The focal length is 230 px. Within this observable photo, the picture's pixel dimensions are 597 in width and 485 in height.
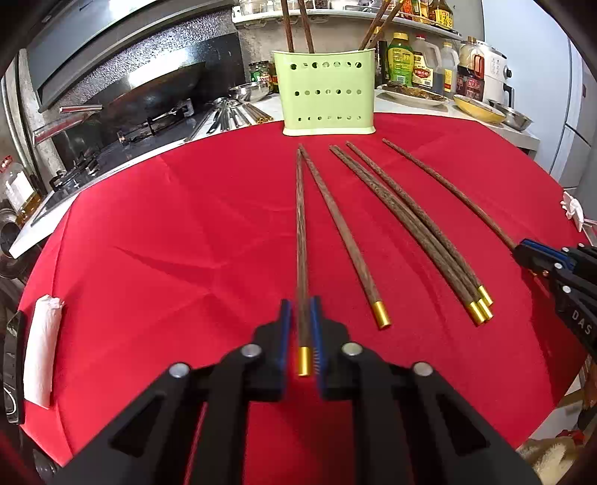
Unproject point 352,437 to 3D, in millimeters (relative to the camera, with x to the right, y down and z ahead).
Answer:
(26, 91, 82)

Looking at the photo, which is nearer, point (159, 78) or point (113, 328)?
point (113, 328)

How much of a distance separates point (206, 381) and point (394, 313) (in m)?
0.107

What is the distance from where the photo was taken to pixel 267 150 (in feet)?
0.934

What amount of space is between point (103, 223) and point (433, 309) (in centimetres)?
37.7

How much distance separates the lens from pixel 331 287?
0.465 ft

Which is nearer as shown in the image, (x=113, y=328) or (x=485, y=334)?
(x=485, y=334)

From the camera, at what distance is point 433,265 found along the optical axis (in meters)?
0.142

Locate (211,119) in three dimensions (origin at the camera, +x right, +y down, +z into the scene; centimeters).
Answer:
(-21.6, -33.0, 47.6)

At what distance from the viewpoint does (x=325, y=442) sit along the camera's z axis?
83 mm

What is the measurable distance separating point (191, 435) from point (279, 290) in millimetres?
103

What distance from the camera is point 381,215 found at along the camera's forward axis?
180mm

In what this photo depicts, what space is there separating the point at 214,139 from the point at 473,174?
40.1 centimetres

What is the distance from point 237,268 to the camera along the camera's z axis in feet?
0.520

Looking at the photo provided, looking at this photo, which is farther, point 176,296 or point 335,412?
point 176,296

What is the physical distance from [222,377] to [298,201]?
161 millimetres

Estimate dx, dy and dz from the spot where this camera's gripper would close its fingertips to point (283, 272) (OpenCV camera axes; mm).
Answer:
(-9, -21, 22)

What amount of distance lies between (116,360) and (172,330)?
0.187 feet

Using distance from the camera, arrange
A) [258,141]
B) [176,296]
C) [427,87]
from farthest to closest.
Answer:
[427,87] > [258,141] > [176,296]

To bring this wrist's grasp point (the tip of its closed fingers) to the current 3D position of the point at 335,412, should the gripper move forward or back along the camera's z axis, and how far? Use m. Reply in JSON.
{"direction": "back", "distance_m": 0.038}

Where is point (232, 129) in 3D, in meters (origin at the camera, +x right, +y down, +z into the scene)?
(-0.127, -0.236, 0.388)

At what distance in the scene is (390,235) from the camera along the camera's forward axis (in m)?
0.165

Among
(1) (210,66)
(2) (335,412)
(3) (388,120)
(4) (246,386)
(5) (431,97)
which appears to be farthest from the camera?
(1) (210,66)

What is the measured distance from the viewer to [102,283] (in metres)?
0.161

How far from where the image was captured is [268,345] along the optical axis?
0.276ft

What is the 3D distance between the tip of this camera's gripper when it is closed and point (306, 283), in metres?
0.020

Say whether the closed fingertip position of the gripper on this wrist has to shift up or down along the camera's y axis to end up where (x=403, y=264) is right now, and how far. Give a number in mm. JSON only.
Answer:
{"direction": "up", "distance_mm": 26}
